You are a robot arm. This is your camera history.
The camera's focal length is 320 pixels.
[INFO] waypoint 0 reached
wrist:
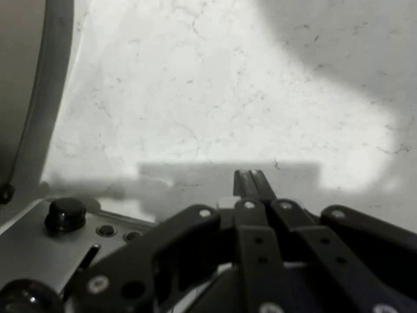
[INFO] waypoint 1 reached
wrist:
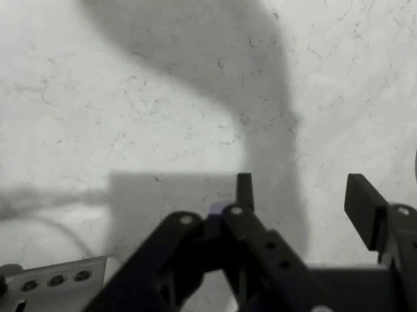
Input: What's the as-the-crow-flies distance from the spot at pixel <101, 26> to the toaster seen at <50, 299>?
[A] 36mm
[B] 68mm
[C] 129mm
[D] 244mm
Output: D
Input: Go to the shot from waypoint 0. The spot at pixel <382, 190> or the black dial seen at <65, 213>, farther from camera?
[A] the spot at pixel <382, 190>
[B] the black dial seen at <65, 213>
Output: A
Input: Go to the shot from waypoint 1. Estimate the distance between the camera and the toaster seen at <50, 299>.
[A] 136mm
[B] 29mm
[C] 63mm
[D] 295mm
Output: D
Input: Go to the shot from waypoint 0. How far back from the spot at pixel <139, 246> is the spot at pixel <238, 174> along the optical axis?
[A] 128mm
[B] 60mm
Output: B
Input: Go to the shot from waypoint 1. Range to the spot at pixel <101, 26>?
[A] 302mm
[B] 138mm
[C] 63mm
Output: A
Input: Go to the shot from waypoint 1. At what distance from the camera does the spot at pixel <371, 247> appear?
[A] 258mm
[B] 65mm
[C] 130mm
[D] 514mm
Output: C
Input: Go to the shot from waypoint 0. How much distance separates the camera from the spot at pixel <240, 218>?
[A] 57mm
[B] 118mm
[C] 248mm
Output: B
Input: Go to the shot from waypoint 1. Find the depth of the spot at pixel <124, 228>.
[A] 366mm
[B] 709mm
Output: A
